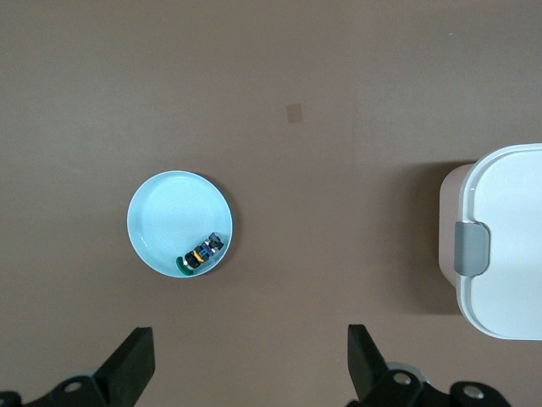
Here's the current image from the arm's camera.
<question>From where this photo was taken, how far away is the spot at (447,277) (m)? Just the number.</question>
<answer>0.492</answer>
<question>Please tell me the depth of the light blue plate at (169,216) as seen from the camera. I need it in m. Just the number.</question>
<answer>0.576</answer>
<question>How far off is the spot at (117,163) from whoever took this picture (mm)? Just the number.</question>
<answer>573</answer>
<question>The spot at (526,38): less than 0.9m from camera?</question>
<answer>yes</answer>
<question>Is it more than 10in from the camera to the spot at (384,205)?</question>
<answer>yes</answer>
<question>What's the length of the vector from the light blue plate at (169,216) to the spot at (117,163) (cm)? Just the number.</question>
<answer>13.1</answer>
